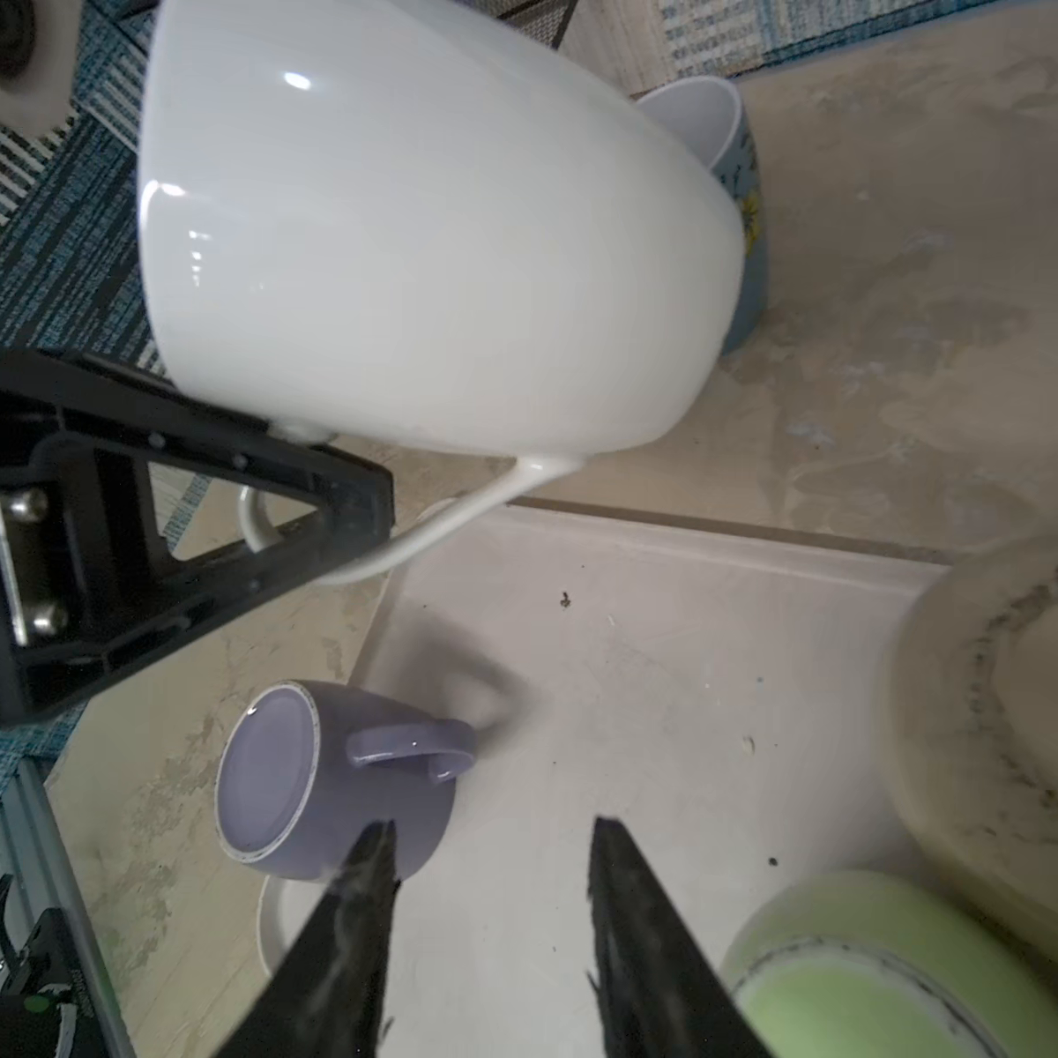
Which piece, right or left, would the purple mug @ (335, 758) land in if the picture were sliced top to bottom at a point between the purple mug @ (335, 758) and the blue mug @ (699, 104)?
1: left
2: right
1: left
Which direction, left or right, would you tug the blue mug @ (699, 104) to get it nearer the middle of the image?
1: right
2: left
2: left
